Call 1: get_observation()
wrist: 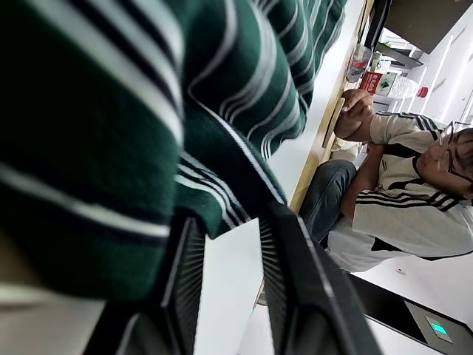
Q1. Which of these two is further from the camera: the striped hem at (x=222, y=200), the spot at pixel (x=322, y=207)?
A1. The spot at pixel (x=322, y=207).

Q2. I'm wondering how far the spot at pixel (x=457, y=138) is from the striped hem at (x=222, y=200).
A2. Around 721 millimetres.

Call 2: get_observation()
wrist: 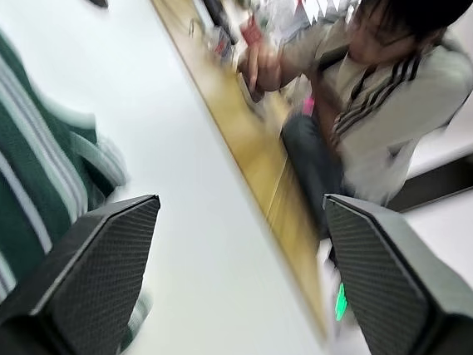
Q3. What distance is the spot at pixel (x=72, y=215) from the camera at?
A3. Around 120 millimetres.

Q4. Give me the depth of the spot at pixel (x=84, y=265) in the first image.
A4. Around 60 millimetres.

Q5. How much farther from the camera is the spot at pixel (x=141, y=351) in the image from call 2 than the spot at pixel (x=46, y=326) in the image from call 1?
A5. 71 millimetres.

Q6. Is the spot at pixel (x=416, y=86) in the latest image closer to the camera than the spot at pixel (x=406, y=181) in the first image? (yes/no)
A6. Yes.

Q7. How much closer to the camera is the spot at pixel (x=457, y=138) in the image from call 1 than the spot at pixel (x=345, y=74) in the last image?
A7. 167 millimetres.

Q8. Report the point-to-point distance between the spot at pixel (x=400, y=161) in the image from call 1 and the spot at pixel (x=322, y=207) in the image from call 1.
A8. Around 287 millimetres.

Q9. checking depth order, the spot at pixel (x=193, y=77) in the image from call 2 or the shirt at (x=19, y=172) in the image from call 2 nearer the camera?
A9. The shirt at (x=19, y=172) in the image from call 2.

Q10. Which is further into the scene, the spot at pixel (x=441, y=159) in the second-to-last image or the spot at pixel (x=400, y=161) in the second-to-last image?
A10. The spot at pixel (x=400, y=161) in the second-to-last image.

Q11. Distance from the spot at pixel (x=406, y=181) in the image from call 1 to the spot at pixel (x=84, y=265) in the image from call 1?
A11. Around 844 millimetres.

